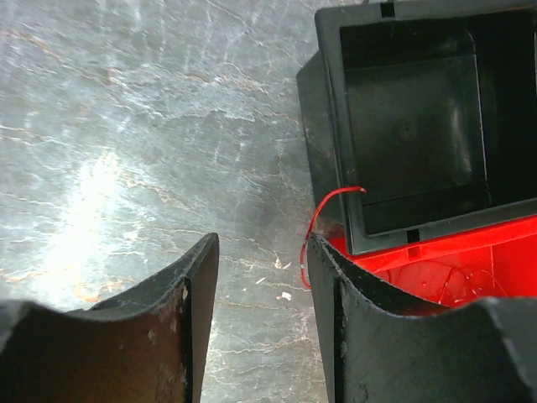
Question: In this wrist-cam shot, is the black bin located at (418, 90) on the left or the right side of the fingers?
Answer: right

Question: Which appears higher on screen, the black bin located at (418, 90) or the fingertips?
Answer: the black bin located at (418, 90)

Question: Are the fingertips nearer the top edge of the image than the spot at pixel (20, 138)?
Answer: no

